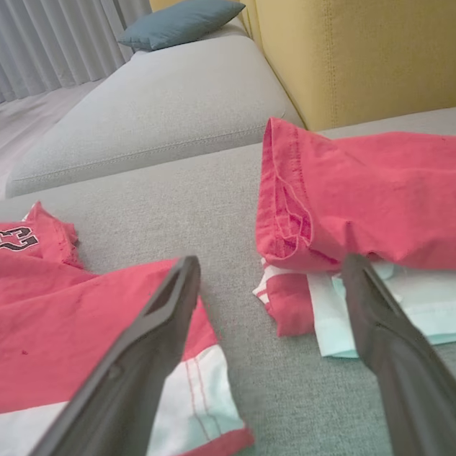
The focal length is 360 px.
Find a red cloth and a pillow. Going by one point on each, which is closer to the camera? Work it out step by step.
Red cloth: pixel (440, 202), depth ~ 19.5 cm
Pillow: pixel (174, 26), depth ~ 146.9 cm
Compare the depths: 19.5 < 146.9
Answer: red cloth
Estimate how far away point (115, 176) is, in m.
0.41
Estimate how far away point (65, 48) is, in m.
3.26
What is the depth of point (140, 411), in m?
0.07
